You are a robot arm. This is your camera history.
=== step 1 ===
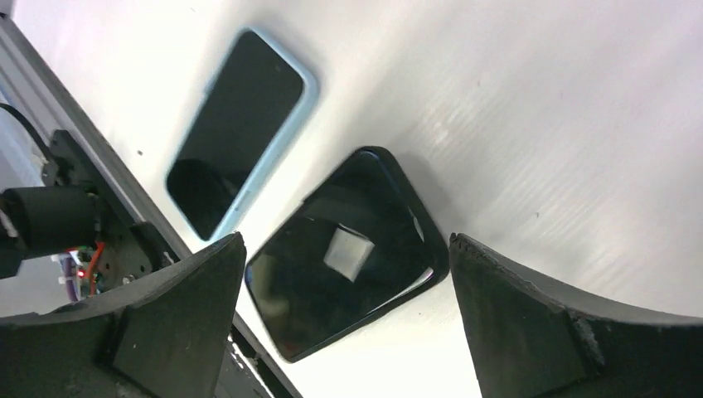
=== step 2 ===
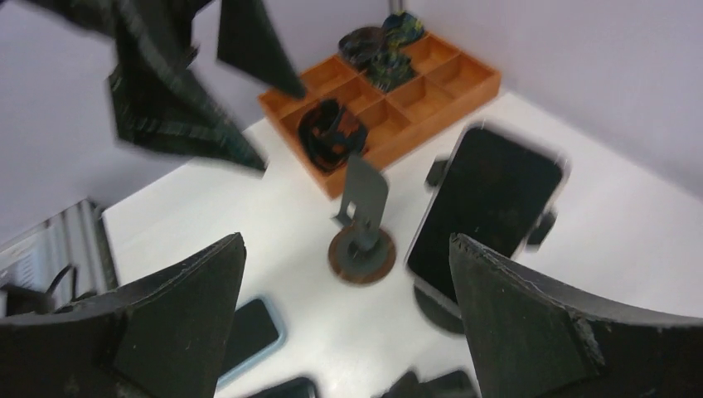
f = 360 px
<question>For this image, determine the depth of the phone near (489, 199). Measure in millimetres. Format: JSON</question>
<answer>{"result_mm": 255}</answer>
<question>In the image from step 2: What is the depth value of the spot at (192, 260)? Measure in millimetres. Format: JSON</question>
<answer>{"result_mm": 110}</answer>
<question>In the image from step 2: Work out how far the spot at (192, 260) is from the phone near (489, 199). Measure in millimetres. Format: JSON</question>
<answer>{"result_mm": 209}</answer>
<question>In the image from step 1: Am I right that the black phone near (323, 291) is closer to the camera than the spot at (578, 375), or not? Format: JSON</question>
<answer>{"result": false}</answer>
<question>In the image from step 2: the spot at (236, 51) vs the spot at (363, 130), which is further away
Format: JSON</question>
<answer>{"result": "spot at (363, 130)"}</answer>
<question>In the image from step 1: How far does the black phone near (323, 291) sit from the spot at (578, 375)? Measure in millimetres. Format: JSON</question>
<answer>{"result_mm": 165}</answer>
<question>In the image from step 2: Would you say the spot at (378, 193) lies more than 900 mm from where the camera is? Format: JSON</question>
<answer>{"result": false}</answer>
